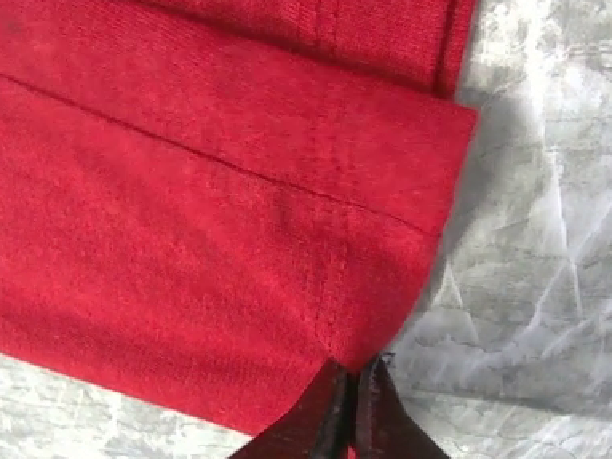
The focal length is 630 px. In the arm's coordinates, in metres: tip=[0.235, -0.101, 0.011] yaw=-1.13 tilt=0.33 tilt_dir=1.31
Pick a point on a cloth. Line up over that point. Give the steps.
Cloth: pixel (162, 144)
Going straight down, the gripper lands at: (359, 362)
Error right in the image ≈ -0.040 m
Error up in the image ≈ 0.052 m
Image right, in the arm's axes = (cos(yaw), sin(yaw)) = (cos(-1.13), sin(-1.13)) = (0.427, -0.904)
Image up, in the arm's axes = (-sin(yaw), cos(yaw)) = (0.904, 0.427)
Move = error right · image right + error up · image up = -0.040 · (0.427, -0.904) + 0.052 · (0.904, 0.427) = (0.030, 0.058) m
New position = tip + move = (0.235, -0.101) + (0.030, 0.058) = (0.265, -0.043) m
Distance to move = √(0.030² + 0.058²) = 0.065 m
Lined up to begin with (within 0.02 m)? 0.065 ≥ 0.02, so no
